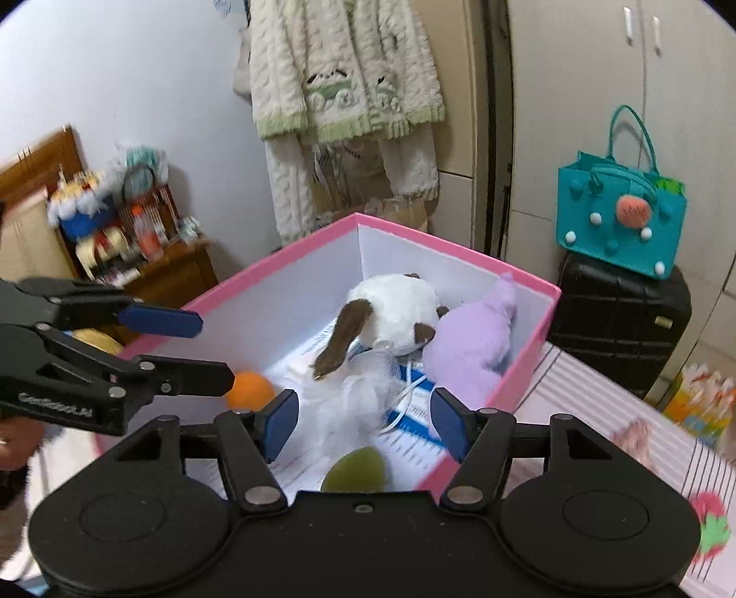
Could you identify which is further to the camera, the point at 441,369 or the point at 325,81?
the point at 325,81

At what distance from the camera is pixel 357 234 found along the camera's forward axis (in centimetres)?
33.3

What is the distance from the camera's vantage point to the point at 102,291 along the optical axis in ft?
0.587

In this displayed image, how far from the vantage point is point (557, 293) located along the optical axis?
0.204 metres

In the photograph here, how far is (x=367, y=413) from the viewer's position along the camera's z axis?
0.226 metres

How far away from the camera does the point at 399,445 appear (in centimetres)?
25.1

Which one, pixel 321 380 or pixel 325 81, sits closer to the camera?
pixel 321 380

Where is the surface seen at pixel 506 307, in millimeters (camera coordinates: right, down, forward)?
(102, -9, 228)

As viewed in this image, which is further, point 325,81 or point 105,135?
point 105,135

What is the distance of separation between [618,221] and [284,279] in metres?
0.673

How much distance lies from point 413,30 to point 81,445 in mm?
1170

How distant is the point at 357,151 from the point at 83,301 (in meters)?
1.236

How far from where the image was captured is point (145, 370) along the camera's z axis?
0.127 m

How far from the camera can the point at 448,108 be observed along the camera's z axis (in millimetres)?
930

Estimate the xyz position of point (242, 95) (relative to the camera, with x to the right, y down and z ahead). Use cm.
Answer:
(-48.8, -91.3, 111.7)

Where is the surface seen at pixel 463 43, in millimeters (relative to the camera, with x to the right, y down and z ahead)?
(304, -832, 745)

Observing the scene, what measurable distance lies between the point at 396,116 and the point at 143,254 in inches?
34.18

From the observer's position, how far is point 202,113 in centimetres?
105.0

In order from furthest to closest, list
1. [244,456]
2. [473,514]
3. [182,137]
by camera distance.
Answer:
[182,137], [244,456], [473,514]

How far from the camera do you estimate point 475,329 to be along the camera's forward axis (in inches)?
9.18

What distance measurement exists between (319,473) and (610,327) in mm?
735

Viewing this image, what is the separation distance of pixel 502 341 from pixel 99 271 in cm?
114.6

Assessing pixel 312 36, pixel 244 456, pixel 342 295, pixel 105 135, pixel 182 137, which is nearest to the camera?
pixel 244 456
